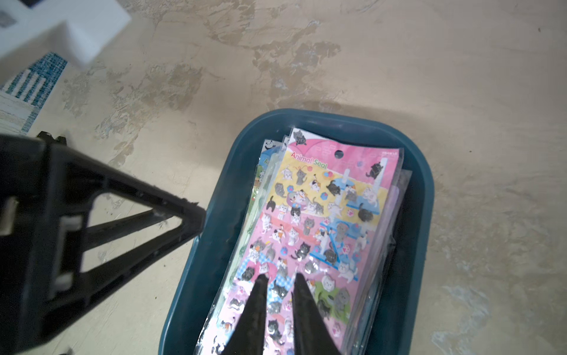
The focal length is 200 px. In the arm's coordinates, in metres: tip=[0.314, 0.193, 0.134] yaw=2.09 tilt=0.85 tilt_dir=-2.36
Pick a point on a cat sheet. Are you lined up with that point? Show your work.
Cat sheet: at (335, 209)
Where the gripper would land if lowered straight down: (281, 289)
Error right in the image ~ 0.026 m
Error up in the image ~ 0.050 m
Image right, in the arm's axes = (cos(yaw), sin(yaw)) = (cos(2.09), sin(2.09)) = (-0.496, 0.868)
Image up, in the arm's axes = (-sin(yaw), cos(yaw)) = (-0.868, -0.496)
Move = error right * image right + error up * image up = 0.026 * (-0.496, 0.868) + 0.050 * (-0.868, -0.496) = (-0.056, -0.002) m
Target = tip + move = (0.314, 0.193) + (-0.056, -0.002) = (0.258, 0.191) m
Distance to move = sqrt((-0.056)**2 + (-0.002)**2) = 0.056 m
Lined up (within 0.02 m)? 0.056 >= 0.02, so no
